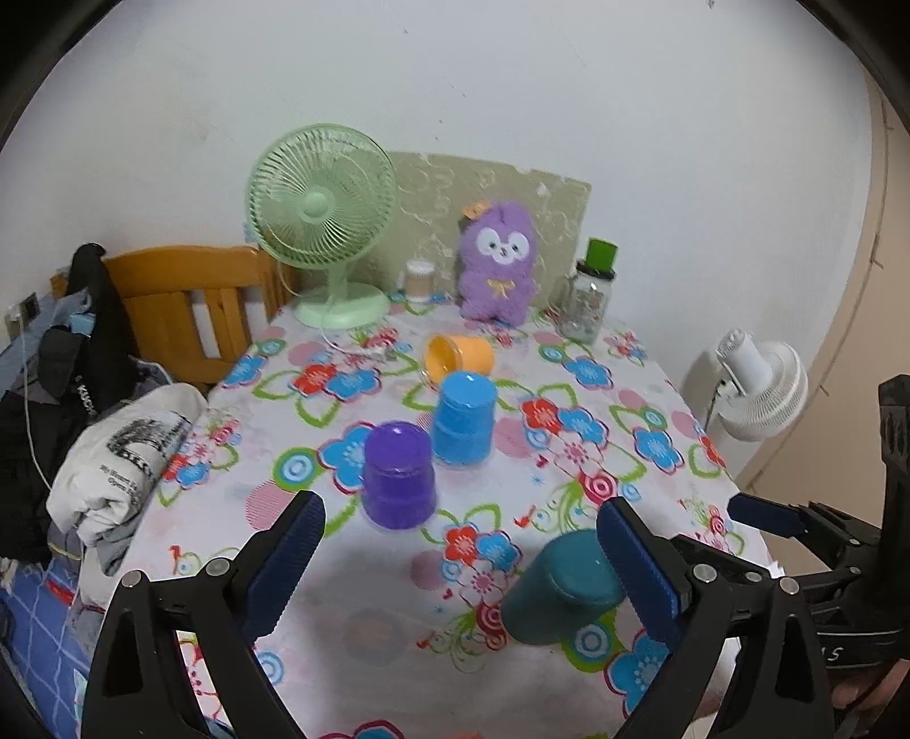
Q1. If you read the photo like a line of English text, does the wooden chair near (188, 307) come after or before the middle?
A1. before

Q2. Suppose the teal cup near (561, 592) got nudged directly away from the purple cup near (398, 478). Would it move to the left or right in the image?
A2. right

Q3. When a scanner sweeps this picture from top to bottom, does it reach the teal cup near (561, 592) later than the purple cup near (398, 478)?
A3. yes

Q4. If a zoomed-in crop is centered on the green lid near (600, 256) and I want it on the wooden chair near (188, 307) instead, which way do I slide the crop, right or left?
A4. left

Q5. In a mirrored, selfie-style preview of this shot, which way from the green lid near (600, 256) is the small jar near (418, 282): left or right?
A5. right

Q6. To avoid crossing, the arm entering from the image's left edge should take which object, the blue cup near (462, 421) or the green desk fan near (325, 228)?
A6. the green desk fan

